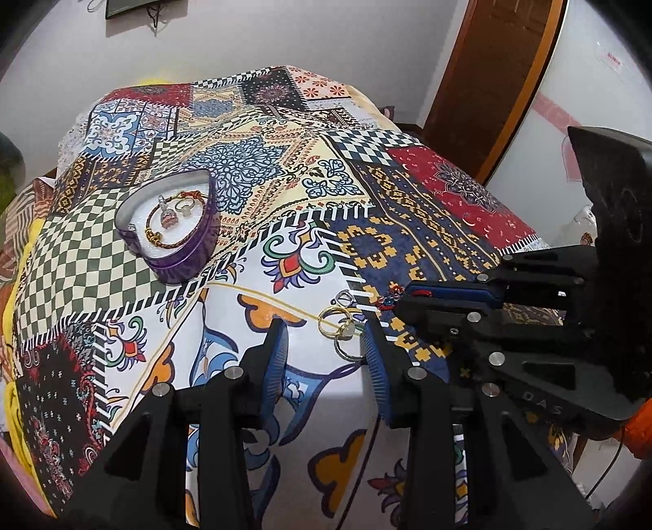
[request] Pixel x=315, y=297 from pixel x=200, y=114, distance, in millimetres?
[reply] ~540 millimetres
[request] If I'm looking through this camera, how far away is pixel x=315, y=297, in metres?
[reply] That's 0.143 metres.
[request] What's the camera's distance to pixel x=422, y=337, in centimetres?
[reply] Roughly 13.0 centimetres.
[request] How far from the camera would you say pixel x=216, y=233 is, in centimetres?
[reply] 19.5 centimetres.
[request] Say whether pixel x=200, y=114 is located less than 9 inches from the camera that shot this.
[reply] no
